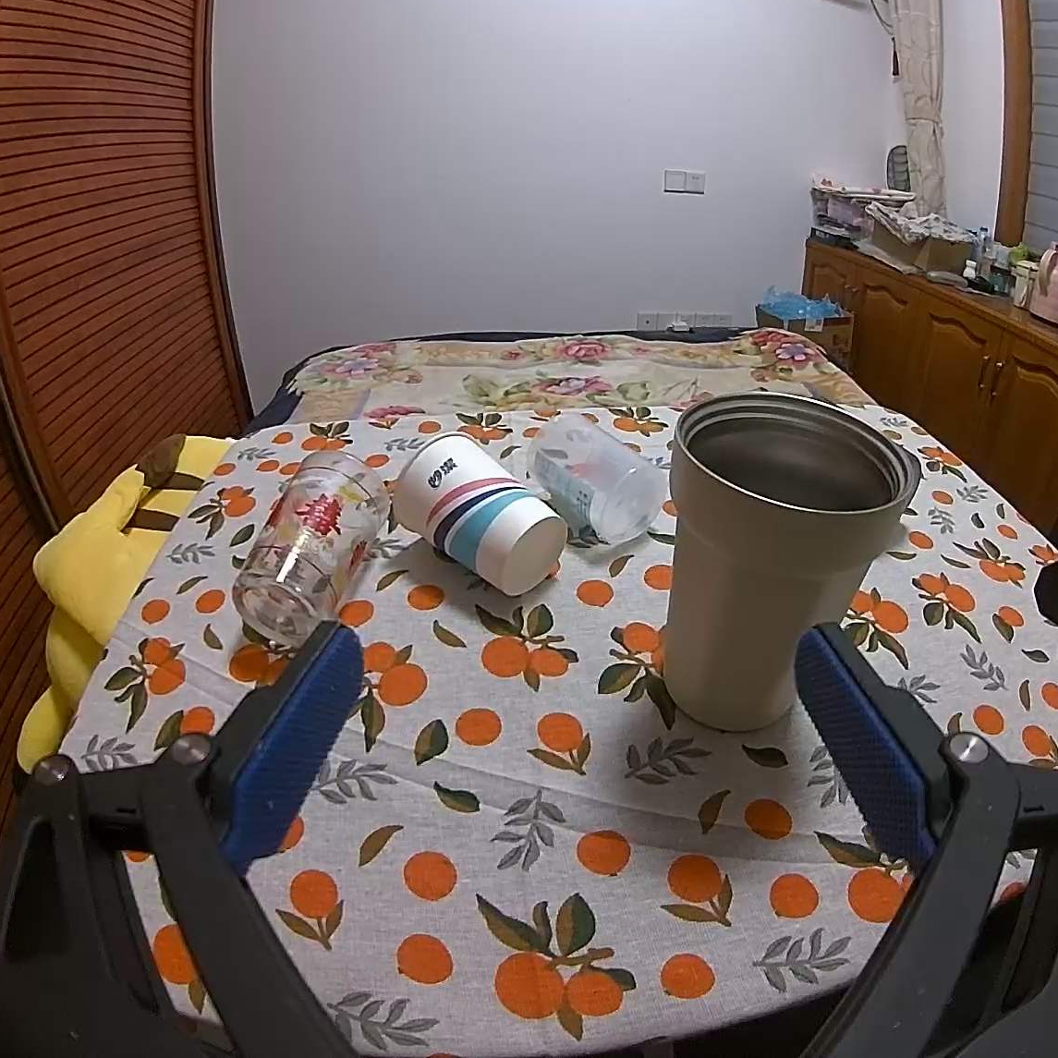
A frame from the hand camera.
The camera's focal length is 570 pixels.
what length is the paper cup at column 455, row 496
At full length, the paper cup at column 455, row 496 measures close to 99 mm.
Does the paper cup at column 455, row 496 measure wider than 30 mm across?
yep
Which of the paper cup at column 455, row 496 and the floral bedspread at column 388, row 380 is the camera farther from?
Between the floral bedspread at column 388, row 380 and the paper cup at column 455, row 496, the one that lies farther from the camera is the floral bedspread.
